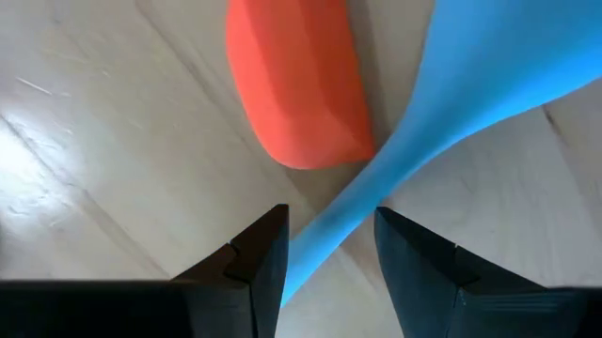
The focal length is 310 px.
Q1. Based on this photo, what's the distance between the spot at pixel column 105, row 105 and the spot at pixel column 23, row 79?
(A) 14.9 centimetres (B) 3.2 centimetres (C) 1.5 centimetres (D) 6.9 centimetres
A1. B

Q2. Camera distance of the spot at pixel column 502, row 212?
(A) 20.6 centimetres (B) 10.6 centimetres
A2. B

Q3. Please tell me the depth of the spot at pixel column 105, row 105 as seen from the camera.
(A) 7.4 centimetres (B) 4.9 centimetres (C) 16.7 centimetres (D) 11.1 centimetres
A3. D

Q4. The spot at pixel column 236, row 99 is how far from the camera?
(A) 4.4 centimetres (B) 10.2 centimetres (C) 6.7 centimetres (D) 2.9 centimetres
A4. B

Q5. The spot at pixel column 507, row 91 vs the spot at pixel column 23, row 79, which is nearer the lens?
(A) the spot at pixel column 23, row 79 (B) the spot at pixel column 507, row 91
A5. B

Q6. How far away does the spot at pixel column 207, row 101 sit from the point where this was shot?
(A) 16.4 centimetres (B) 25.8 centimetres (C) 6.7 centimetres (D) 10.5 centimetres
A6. D

